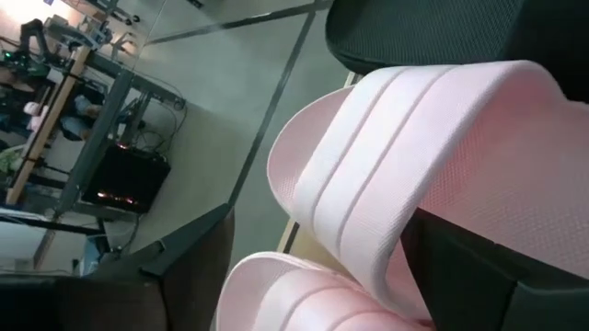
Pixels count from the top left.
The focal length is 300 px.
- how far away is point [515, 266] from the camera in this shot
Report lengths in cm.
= 6.4
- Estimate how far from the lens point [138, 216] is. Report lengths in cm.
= 272.0
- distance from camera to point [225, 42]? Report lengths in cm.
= 259.1
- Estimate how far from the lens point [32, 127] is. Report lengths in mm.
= 2370
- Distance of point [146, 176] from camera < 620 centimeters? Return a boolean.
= True
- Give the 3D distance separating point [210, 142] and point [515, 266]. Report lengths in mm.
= 2314
